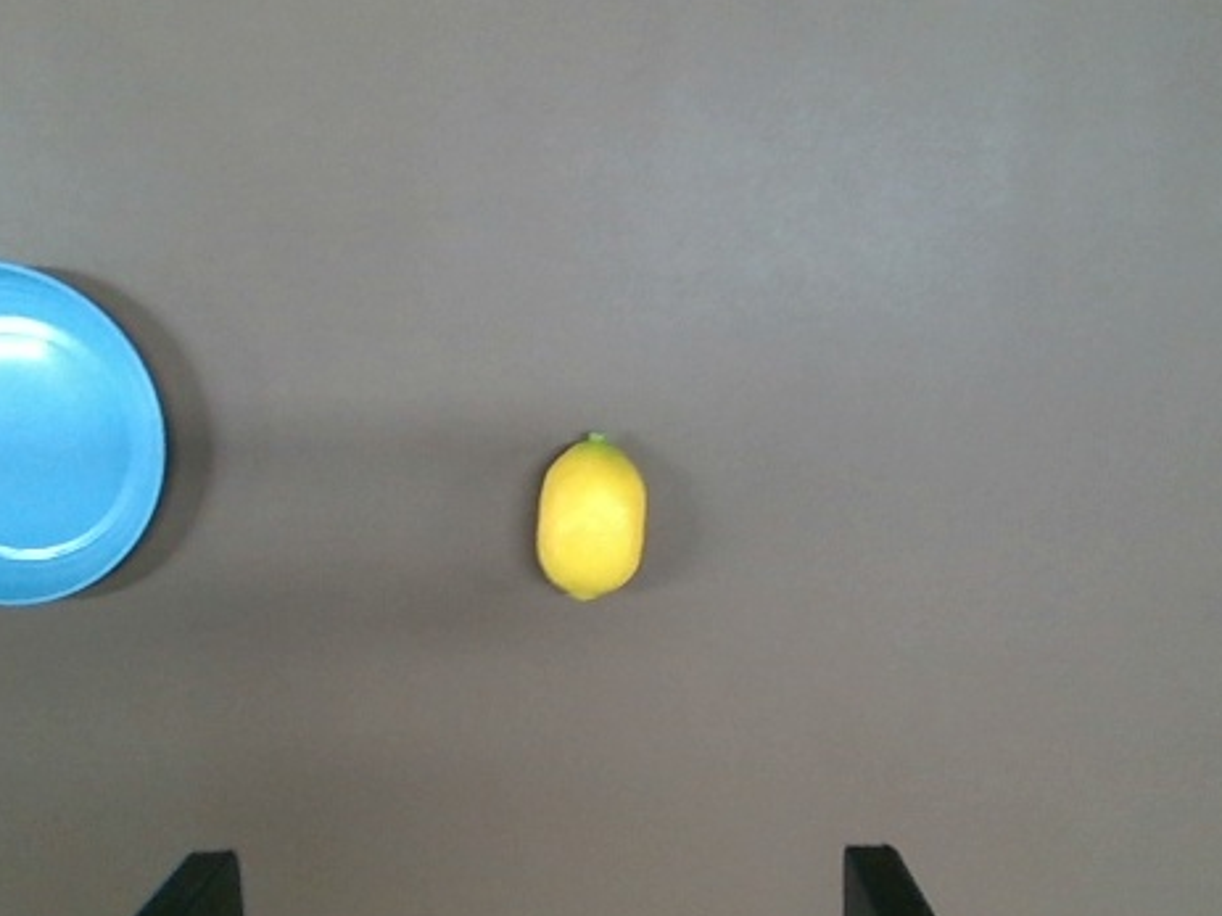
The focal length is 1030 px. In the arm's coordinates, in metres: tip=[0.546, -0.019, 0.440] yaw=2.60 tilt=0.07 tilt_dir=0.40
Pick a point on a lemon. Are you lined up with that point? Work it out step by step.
Lemon: at (592, 510)
Where the gripper would land: (614, 479)
Error right in the image ≈ -0.012 m
Error up in the image ≈ -0.015 m
Image right, in the arm's axes = (cos(yaw), sin(yaw)) = (cos(2.60), sin(2.60)) = (-0.857, 0.516)
Image up, in the arm's axes = (-sin(yaw), cos(yaw)) = (-0.516, -0.857)
Move = error right × image right + error up × image up = -0.012 × (-0.857, 0.516) + (-0.015) × (-0.516, -0.857) = (0.018, 0.007) m
Target = tip + move = (0.546, -0.019) + (0.018, 0.007) = (0.564, -0.012) m
Distance to move = √(0.018² + 0.007²) = 0.019 m
Lined up (within 0.02 m)? 0.019 < 0.02, so yes
